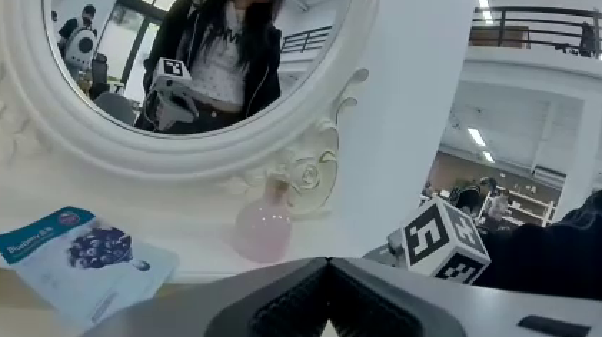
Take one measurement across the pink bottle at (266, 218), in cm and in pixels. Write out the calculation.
True size ≈ 6.8 cm
Opposite edges: (238, 214), (290, 223)
Size in the image = √((290 − 238)² + (223 − 214)²) = 53 px
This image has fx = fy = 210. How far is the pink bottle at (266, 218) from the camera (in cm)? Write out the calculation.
Depth = focal length × true size / size in the image = 210 × 6.8 / 53 = 26.9 cm
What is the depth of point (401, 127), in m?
0.570
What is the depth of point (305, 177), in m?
0.360
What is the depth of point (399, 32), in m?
0.451
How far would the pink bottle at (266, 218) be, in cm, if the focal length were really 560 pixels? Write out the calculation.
Depth = focal length × true size / size in the image = 560 × 6.8 / 53 = 71.8 cm
